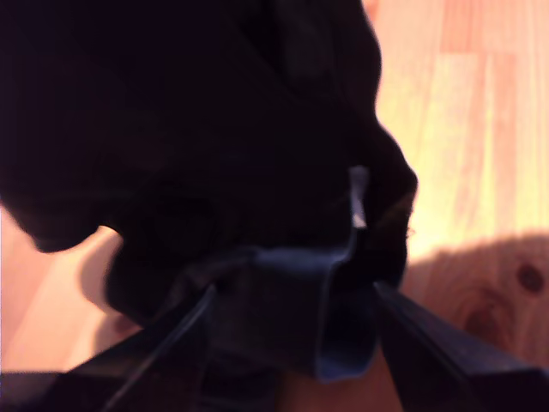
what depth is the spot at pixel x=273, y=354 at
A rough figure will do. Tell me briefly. The camera is 16 cm from the spot at pixel x=273, y=354.
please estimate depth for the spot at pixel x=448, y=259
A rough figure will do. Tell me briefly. Somewhere near 21 cm.
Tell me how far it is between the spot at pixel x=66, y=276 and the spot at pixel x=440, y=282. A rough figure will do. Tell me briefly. Around 24 cm.
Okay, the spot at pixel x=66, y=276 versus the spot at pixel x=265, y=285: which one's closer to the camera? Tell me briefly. That would be the spot at pixel x=265, y=285.
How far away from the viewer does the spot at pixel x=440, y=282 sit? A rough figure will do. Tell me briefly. The spot at pixel x=440, y=282 sits about 20 cm away.
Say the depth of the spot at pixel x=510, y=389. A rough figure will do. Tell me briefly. I'd say 6 cm.
